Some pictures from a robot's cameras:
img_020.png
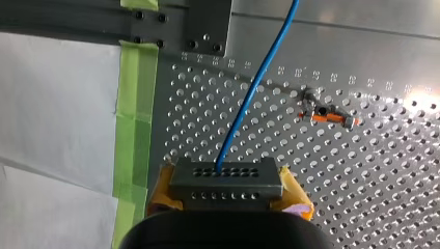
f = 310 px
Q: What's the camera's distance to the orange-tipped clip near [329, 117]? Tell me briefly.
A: It's roughly 21.5 centimeters from the lens.
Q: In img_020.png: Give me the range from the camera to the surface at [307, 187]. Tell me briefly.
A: Its depth is about 39.2 centimeters.
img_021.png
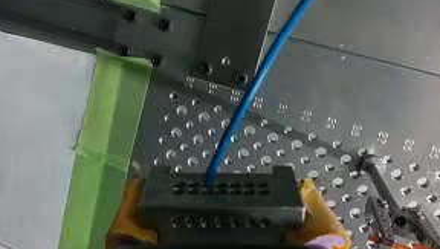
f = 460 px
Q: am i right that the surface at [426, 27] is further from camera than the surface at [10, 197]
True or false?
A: false
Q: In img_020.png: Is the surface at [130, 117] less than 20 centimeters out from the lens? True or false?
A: false
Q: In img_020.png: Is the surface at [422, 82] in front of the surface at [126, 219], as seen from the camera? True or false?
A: true
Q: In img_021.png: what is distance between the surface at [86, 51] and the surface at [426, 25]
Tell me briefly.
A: I'd say 27.4 centimeters.
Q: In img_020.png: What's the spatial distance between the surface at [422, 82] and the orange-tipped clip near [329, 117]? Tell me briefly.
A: Best guess: 19.9 centimeters.
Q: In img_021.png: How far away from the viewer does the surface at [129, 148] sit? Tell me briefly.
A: I'd say 40.2 centimeters.
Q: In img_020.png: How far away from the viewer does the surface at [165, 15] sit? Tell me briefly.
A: 38.1 centimeters or so.
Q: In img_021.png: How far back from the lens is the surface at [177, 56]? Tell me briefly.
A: The camera is 38.2 centimeters from the surface at [177, 56].
